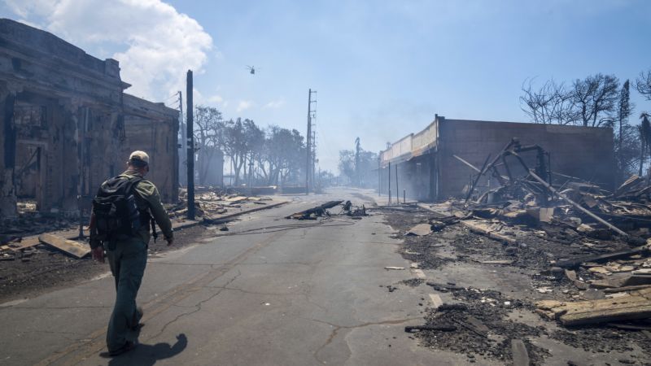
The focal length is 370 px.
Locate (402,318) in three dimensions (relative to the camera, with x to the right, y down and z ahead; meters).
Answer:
(0.90, 1.59, 4.30)

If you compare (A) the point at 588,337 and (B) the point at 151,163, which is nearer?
(A) the point at 588,337

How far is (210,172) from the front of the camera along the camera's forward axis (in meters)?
66.8

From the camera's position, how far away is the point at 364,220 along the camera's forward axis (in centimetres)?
1650

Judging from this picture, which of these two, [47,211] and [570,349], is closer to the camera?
[570,349]

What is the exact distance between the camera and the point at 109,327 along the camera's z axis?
348cm

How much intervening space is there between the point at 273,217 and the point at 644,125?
93.7 ft

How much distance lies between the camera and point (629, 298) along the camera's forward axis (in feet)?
13.9

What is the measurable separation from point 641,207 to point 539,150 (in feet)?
14.3

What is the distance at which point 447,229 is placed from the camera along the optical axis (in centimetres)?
1228

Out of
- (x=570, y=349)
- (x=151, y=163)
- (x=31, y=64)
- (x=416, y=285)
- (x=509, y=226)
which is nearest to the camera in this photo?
(x=570, y=349)

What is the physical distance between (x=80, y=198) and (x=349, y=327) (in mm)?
10401

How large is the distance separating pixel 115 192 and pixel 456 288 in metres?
4.70

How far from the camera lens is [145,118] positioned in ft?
75.3

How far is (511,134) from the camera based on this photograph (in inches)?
1050

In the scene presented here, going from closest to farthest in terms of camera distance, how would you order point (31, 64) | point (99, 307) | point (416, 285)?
point (99, 307), point (416, 285), point (31, 64)

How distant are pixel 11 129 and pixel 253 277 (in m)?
12.8

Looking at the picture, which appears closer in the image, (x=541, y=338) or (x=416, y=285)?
(x=541, y=338)

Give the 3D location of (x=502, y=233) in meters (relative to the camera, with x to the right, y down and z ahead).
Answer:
(5.18, 1.46, 10.72)

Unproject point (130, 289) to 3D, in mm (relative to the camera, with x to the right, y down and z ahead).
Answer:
(-1948, 1069, 3660)

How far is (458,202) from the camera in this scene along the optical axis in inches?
889

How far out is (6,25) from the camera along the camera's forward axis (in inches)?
516

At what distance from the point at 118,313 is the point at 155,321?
826 millimetres
